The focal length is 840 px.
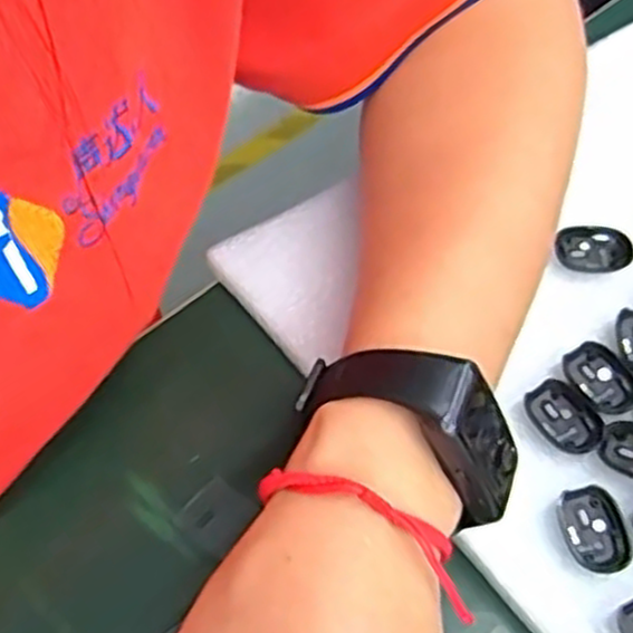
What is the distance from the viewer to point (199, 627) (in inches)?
7.67

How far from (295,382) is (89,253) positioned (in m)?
0.11

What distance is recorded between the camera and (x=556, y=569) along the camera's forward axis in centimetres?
25.7

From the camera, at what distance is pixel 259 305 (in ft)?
1.00

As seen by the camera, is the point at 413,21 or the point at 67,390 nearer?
the point at 67,390

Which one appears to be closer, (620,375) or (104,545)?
(104,545)

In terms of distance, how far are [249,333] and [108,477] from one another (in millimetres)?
74

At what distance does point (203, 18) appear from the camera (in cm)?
23.1

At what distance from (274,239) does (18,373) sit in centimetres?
13.4

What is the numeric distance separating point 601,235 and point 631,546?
12.5 cm

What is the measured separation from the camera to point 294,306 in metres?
0.31

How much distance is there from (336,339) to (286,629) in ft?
0.44

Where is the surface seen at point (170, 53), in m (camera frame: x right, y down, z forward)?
(-0.038, -0.066, 0.226)

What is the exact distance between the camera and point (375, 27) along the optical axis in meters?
0.28

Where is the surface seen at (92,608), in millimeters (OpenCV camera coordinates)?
(-69, 89, 242)

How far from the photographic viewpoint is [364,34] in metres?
0.28

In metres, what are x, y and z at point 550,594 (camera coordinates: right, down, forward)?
(0.071, 0.085, 0.254)

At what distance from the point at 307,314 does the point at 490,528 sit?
0.10 metres

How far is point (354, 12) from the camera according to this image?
0.888 ft

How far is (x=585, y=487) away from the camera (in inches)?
10.69
